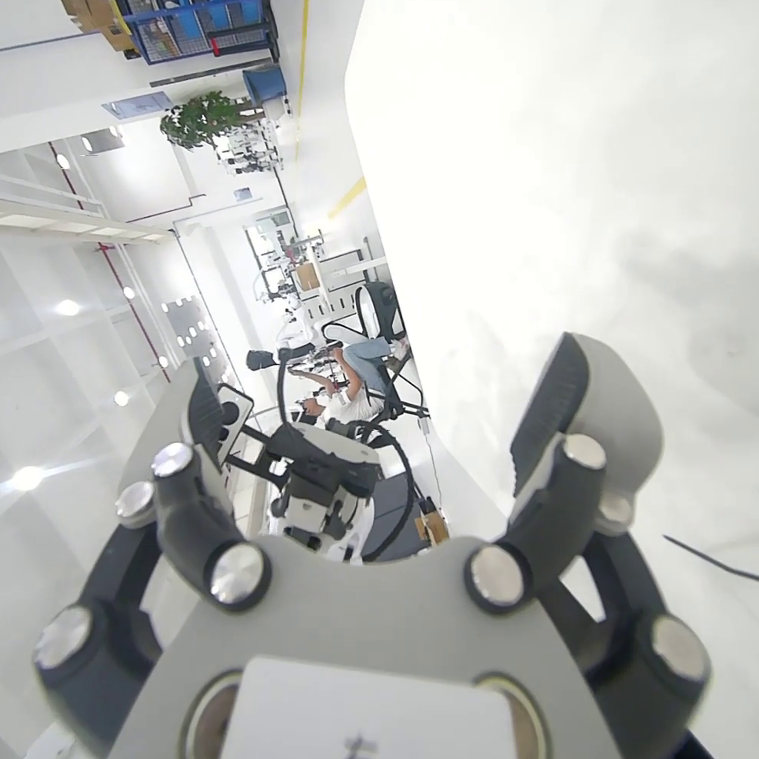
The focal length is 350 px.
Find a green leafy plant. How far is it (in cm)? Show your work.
Location: (205, 116)
Edges: (167, 137), (235, 105)
Size in the image = √((235 − 167)² + (137 − 105)²) = 75 px
True size ≈ 110.5 cm
Depth = focal length × true size / size in the image = 350 × 110.5 / 75 = 515.7 cm
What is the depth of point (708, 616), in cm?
17.6
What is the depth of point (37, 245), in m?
4.87
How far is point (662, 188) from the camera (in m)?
0.14
